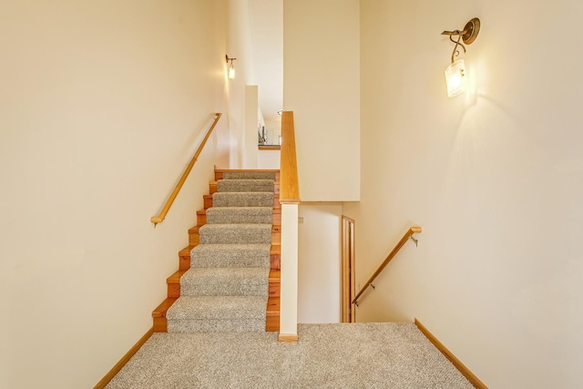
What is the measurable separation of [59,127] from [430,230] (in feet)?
7.40

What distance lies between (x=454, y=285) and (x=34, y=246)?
218 cm

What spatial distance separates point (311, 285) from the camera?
5.13 meters

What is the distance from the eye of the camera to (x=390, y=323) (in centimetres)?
215

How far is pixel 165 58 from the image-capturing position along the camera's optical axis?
2.30m

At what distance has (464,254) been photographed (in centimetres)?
162

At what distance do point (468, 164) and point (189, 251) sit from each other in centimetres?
232

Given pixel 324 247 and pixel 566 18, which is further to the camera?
pixel 324 247

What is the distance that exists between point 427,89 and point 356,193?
1.90 metres

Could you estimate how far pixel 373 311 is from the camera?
129 inches

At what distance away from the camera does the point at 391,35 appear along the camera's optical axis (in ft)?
8.67

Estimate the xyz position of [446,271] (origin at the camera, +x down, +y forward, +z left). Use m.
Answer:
(0.51, 1.78, -1.02)

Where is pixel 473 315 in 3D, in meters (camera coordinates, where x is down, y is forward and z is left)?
(0.68, 1.54, -1.02)

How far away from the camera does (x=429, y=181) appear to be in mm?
2002

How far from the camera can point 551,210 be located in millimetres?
1097

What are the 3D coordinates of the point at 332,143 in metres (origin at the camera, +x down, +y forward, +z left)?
(-0.69, 3.69, -0.55)

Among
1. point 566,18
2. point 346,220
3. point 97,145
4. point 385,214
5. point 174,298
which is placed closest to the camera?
point 566,18

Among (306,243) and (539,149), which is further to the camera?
(306,243)

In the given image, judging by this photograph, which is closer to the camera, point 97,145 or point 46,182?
point 46,182

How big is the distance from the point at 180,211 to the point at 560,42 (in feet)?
9.00

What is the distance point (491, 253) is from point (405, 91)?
1516mm

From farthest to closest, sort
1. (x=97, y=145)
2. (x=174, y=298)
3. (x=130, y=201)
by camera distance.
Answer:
(x=174, y=298) → (x=130, y=201) → (x=97, y=145)

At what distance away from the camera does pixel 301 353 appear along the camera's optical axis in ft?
5.73
